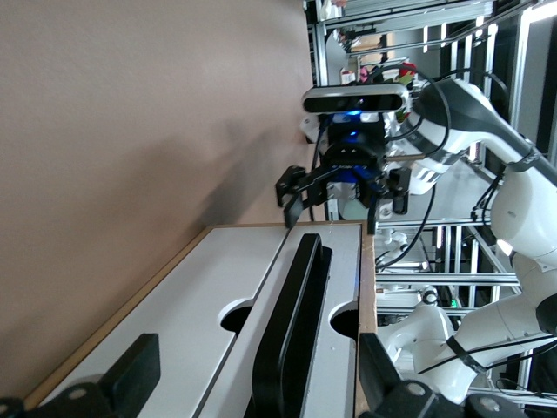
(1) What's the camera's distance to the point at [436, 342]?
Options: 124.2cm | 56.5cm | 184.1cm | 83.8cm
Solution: 83.8cm
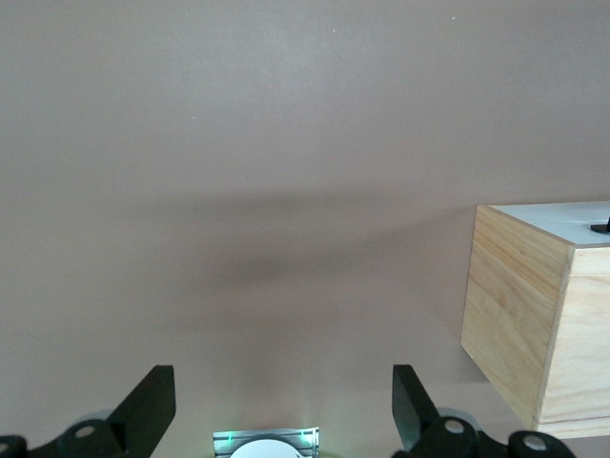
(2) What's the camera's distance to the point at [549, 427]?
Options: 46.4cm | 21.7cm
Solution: 46.4cm
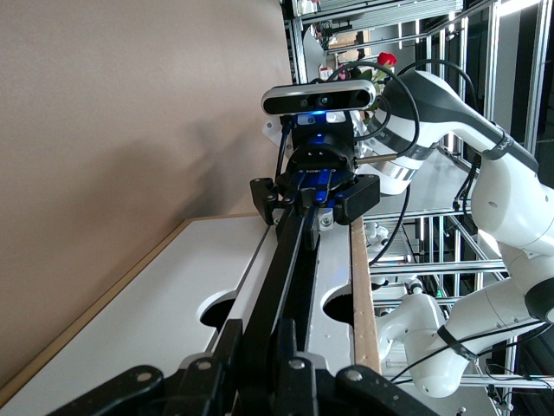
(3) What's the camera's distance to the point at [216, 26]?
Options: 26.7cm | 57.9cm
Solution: 57.9cm
